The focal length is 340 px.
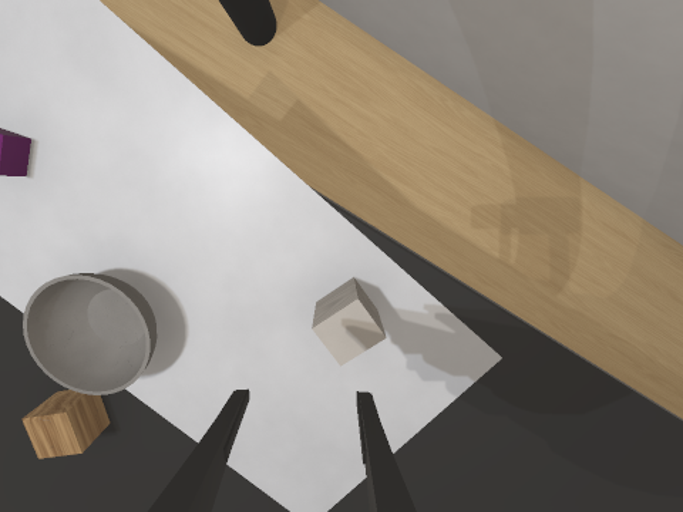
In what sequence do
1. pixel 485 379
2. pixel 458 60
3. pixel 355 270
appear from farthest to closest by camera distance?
1. pixel 458 60
2. pixel 485 379
3. pixel 355 270

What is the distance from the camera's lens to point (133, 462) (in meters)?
0.31

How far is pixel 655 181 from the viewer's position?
2.319 ft

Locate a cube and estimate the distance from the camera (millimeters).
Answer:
[66,424], 254 millimeters

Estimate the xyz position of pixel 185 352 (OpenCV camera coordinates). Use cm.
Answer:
(-13.5, 8.2, 28.3)

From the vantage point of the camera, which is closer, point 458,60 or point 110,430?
point 110,430

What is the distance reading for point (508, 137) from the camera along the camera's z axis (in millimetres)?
860

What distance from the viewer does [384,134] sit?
0.85 meters

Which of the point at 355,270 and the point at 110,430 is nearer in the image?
the point at 355,270

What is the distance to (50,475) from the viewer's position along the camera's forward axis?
0.31 meters

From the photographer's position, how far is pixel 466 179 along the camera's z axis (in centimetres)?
88.1

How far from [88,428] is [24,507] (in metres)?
0.15

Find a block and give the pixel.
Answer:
[347,322]

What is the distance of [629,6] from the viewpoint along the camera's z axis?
39.1 centimetres

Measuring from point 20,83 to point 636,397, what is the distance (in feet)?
1.77

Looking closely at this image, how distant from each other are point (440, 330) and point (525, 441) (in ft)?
0.43

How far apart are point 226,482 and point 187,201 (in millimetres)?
263

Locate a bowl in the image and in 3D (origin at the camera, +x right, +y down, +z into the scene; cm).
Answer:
(90, 332), at (-21.1, 6.3, 27.1)

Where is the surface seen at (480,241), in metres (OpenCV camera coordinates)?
(0.357, -0.040, 0.916)

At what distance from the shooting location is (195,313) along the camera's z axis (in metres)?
0.28
